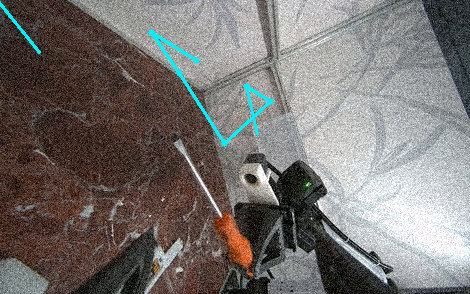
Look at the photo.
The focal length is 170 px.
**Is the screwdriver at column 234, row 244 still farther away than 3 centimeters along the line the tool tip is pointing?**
Yes

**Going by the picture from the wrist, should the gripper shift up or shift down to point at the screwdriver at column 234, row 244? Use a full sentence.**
To point right at the screwdriver at column 234, row 244, the image-frame shift for the gripper is down.

